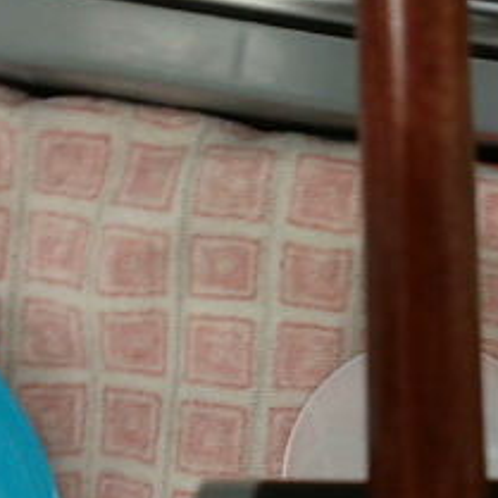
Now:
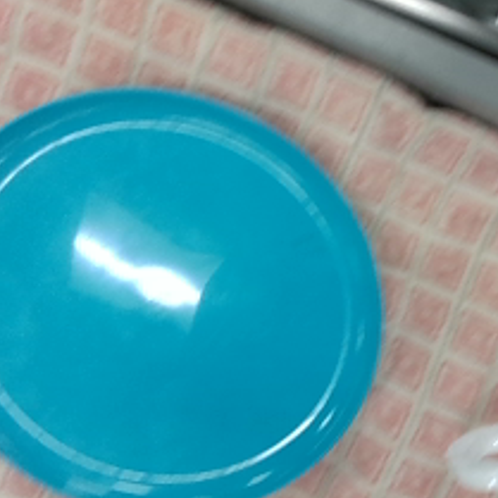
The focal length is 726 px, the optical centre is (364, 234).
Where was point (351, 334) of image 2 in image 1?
[27, 491]
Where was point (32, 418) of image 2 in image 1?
out of view
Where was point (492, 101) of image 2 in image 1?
[76, 63]
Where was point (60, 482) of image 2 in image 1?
out of view
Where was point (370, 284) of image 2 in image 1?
[20, 408]
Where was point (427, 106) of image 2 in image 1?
[24, 102]
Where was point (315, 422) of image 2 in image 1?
out of view
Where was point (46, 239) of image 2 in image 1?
out of view
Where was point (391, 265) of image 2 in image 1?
[66, 361]
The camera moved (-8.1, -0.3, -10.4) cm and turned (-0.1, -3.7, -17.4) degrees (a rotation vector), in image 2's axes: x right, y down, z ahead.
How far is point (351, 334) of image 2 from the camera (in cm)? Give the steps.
Same point in image 1: (27, 491)
Lens distortion: small
Corrected for the turn = (27, 491) rotated by (0.1, 3.7, 17.4) degrees = (23, 380)
Disparity in x = 23 − 351 = -328 px
Pixels from centre = 23 − 364 = -341 px
Depth = (focal length × move right − pixels from centre × move ahead) ÷ disparity = (726 × (-8.1) − (-341) × (-10.4)) ÷ (-328) = (-5880.6 − 3546.4) ÷ (-328) = -9427 ÷ (-328) = 28.7 cm
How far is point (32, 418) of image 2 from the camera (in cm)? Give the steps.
Same point in image 1: out of view, so can't triangulate
Estimated depth ≈ 29.7 cm
